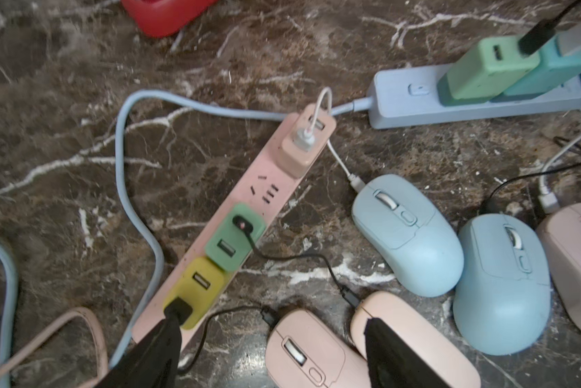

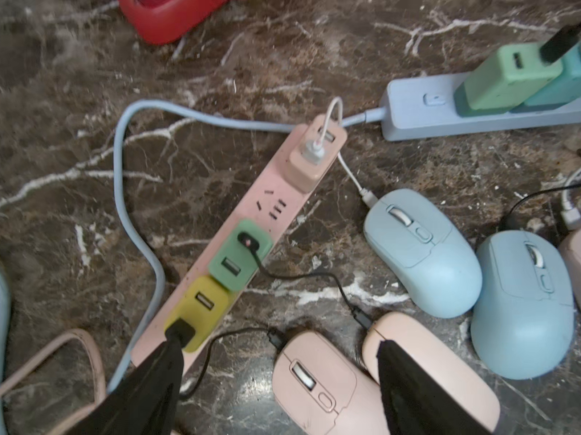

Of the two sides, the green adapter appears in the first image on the right.
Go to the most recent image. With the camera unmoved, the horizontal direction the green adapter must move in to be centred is left.
